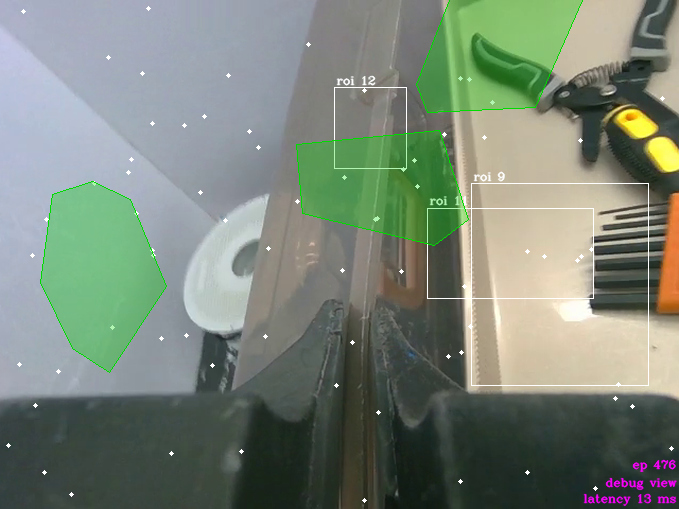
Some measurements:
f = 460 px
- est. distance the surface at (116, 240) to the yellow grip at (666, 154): 22.0 inches.
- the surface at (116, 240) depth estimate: 22.4 inches.
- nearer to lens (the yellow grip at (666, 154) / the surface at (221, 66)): The yellow grip at (666, 154).
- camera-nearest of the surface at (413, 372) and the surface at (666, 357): The surface at (413, 372).
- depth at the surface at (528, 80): 11.5 inches.
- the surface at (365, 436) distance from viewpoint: 4.1 inches.
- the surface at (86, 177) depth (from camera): 22.0 inches.
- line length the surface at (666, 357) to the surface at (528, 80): 7.6 inches.
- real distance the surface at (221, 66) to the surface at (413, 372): 21.7 inches.
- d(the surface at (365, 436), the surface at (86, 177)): 22.2 inches.
